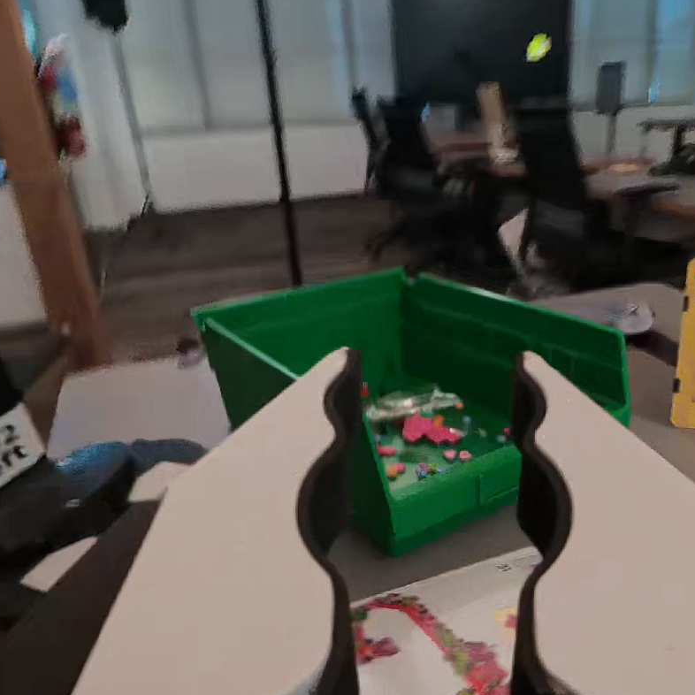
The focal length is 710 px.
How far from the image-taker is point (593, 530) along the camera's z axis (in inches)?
3.31

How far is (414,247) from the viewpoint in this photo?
490.4 cm

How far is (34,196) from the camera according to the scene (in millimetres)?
2895

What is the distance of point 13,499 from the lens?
1.011ft

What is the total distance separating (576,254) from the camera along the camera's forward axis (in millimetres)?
2633

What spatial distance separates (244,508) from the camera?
94 millimetres

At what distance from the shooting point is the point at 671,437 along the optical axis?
0.53 metres

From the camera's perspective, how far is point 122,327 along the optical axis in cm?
381.2

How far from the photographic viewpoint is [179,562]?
0.09m
